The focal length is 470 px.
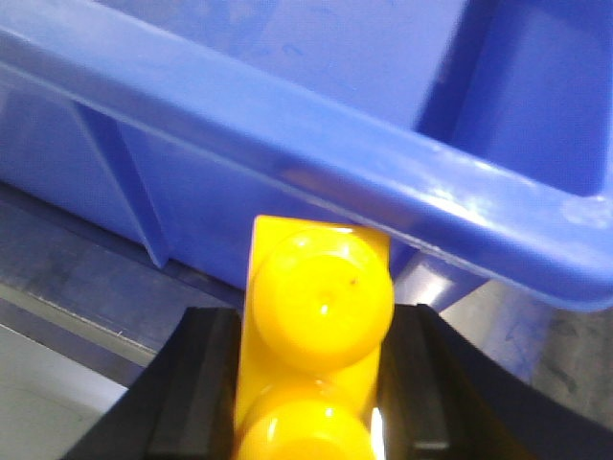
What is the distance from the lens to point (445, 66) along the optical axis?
335 mm

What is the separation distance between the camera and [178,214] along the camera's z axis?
19.3 cm

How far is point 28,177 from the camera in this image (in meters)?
0.229

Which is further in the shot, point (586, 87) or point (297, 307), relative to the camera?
point (586, 87)

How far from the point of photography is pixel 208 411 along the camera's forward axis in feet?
0.260

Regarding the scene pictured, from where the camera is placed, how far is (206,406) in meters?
0.080

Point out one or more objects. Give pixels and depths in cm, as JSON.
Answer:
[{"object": "yellow block", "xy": [321, 307], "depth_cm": 8.2}]

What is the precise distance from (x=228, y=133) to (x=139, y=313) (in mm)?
155

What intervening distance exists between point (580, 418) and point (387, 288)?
0.112 ft

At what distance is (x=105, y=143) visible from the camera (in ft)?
0.500

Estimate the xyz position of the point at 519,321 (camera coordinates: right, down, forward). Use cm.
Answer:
(11.3, 5.7, 25.3)

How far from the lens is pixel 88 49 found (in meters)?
0.110

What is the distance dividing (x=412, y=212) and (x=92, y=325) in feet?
0.606

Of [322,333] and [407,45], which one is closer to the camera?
[322,333]

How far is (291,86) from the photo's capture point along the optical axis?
0.110 meters

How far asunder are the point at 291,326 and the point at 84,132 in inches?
3.96

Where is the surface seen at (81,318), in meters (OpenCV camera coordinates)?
(-0.106, 0.050, 0.228)

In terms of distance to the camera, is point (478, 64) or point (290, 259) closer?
point (290, 259)
